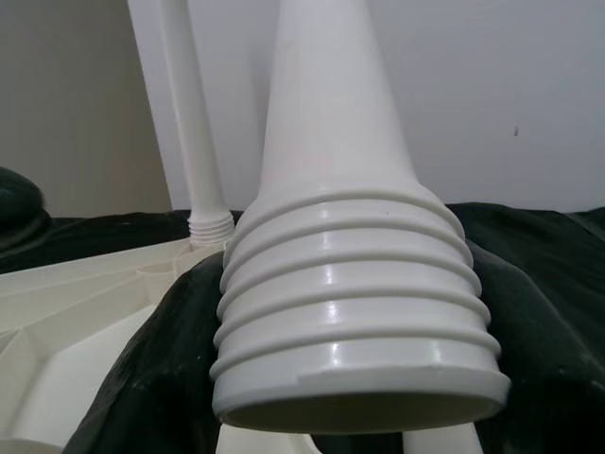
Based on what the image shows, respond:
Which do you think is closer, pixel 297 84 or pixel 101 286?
pixel 297 84

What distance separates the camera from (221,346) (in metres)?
0.063

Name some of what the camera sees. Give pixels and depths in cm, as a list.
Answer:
- leg (350,313): 5.4 cm

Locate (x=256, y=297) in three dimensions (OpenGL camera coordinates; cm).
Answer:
(-0.7, -1.2, -6.1)

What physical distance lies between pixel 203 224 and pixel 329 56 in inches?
11.54

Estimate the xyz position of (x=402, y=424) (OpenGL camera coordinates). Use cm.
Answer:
(1.8, -3.7, -6.8)

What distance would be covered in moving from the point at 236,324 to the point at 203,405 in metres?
0.014

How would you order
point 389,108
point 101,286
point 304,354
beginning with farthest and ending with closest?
1. point 101,286
2. point 389,108
3. point 304,354

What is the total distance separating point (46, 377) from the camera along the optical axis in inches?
9.33

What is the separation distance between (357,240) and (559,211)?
42.7 centimetres

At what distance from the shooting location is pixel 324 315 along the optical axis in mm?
54

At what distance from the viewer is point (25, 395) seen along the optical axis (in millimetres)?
222

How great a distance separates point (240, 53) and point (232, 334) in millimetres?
472

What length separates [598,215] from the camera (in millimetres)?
386

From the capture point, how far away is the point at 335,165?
0.071m

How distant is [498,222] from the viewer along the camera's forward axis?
40.9 cm

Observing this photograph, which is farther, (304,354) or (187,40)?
(187,40)

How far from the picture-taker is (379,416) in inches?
2.66
